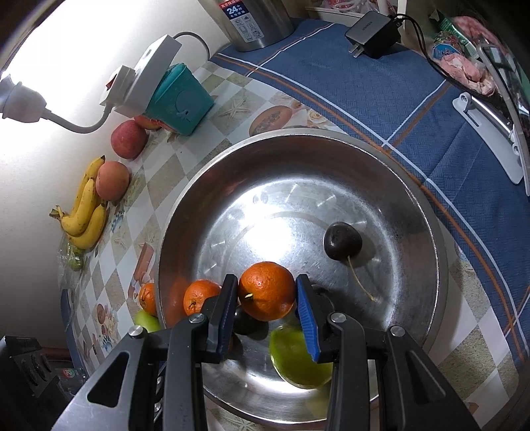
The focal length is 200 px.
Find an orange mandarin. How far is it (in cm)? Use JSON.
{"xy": [267, 296], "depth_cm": 11.0}
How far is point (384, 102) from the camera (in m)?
0.148
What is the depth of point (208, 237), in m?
0.191
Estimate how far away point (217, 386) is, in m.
0.130
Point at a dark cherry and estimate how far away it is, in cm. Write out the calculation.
Location: (342, 240)
Edges: (333, 260), (351, 225)
Size in the image = √((351 − 333)² + (260 − 225)²) = 39 px
True size ≈ 2.6 cm
Distance = focal length × true size ÷ size in the image = 200 × 2.6 ÷ 39 = 13.3 cm
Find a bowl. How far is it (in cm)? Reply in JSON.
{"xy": [414, 199], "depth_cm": 9.8}
